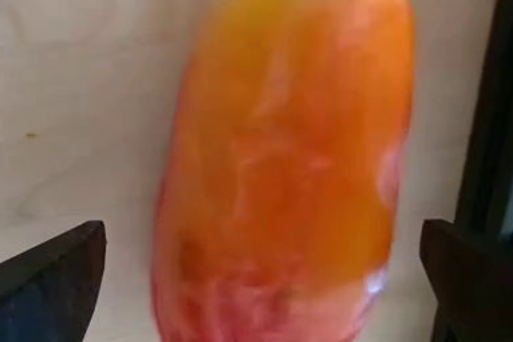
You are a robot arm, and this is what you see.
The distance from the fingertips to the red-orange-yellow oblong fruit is 16 mm.
